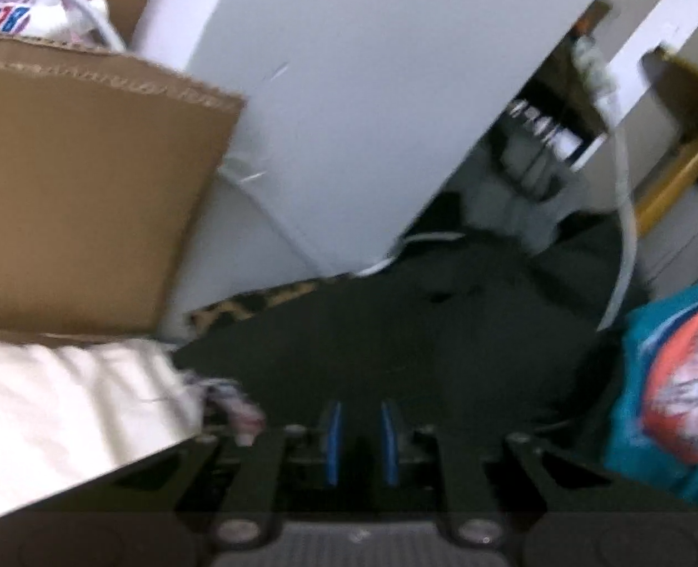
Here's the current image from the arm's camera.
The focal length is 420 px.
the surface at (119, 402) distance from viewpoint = 23.3 cm
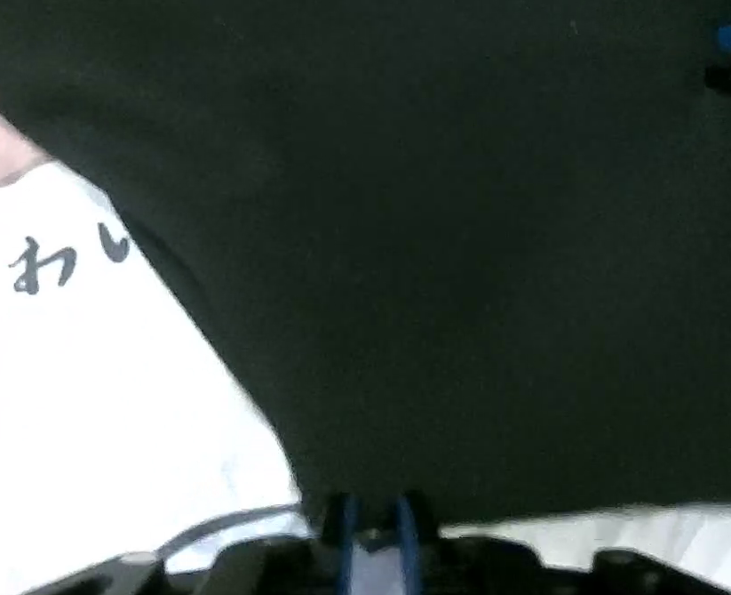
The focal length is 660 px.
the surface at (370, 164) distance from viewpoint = 20.0 cm
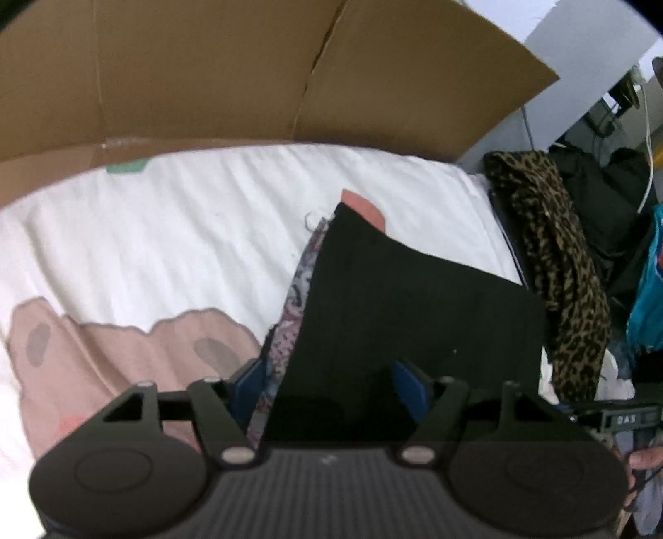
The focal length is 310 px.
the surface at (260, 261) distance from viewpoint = 21.3 cm
